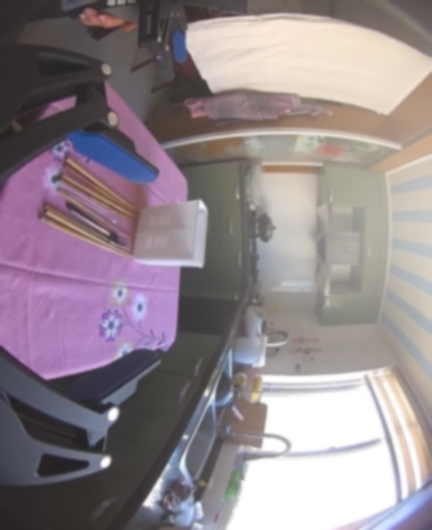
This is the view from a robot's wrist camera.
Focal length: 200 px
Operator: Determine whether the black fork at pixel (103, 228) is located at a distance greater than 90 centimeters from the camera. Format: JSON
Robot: {"result": false}
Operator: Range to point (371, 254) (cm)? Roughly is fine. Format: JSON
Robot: {"result_cm": 172}
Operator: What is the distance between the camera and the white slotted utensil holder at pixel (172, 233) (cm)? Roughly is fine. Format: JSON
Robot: {"result_cm": 43}
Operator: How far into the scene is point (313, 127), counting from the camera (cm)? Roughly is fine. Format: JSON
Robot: {"result_cm": 108}
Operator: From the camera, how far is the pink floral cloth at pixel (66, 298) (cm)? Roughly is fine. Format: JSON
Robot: {"result_cm": 27}
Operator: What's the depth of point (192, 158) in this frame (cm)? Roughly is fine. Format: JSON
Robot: {"result_cm": 178}
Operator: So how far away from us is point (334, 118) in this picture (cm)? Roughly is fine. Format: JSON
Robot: {"result_cm": 103}
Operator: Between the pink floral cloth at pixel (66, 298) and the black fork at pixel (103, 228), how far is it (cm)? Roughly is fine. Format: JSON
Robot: {"result_cm": 15}
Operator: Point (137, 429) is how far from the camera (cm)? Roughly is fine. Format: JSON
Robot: {"result_cm": 49}
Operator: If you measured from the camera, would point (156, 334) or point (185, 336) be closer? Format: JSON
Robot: {"result": "point (156, 334)"}
